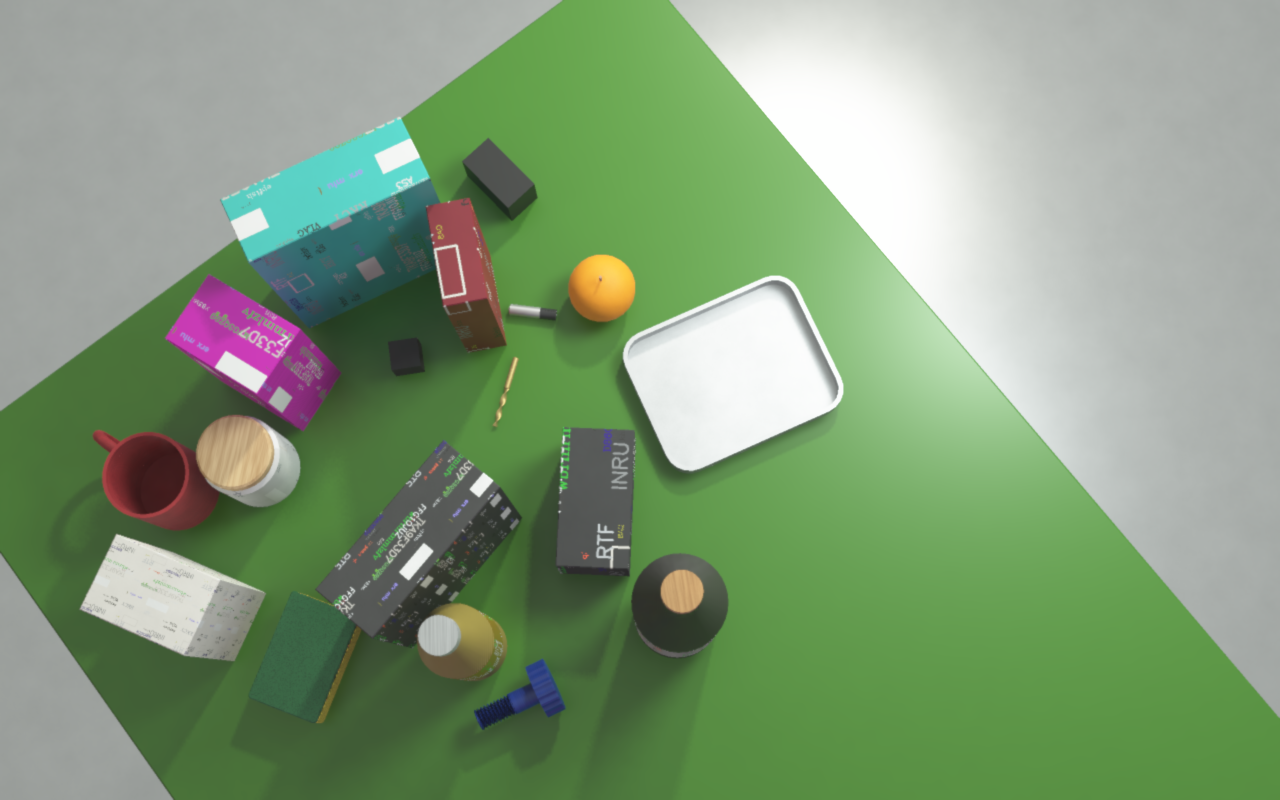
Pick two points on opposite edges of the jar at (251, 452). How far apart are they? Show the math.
Physical size ≈ 6.7 cm
Endpoints: (230, 496), (265, 425)
Size in pixels = √((265 − 230)² + (496 − 425)²) = 79 px
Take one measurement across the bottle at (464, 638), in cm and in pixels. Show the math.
Physical size ≈ 5.7 cm
Endpoints: (445, 676), (478, 611)
Size in pixels = √((478 − 445)² + (676 − 611)²) = 73 px
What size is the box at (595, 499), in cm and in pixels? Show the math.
Physical size ≈ 12.5 cm
Endpoints: (592, 574), (598, 429)
Size in pixels = √((598 − 592)² + (574 − 429)²) = 145 px
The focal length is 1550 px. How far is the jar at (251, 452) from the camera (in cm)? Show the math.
Depth = focal length × physical size ÷ size in pixels = 1550 × 6.7 ÷ 79 = 131.5 cm
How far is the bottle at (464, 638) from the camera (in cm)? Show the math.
Depth = focal length × physical size ÷ size in pixels = 1550 × 5.7 ÷ 73 = 121.0 cm
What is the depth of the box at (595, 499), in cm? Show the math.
Depth = focal length × physical size ÷ size in pixels = 1550 × 12.5 ÷ 145 = 133.6 cm
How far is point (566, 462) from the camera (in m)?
1.347
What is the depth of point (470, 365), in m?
1.441
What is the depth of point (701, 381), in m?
1.432
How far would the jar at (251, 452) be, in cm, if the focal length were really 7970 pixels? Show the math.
Depth = focal length × physical size ÷ size in pixels = 7970 × 6.7 ÷ 79 = 675.9 cm
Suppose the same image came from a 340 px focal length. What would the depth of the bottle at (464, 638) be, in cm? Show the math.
Depth = focal length × physical size ÷ size in pixels = 340 × 5.7 ÷ 73 = 26.5 cm
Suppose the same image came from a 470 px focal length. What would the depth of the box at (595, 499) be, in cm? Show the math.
Depth = focal length × physical size ÷ size in pixels = 470 × 12.5 ÷ 145 = 40.5 cm
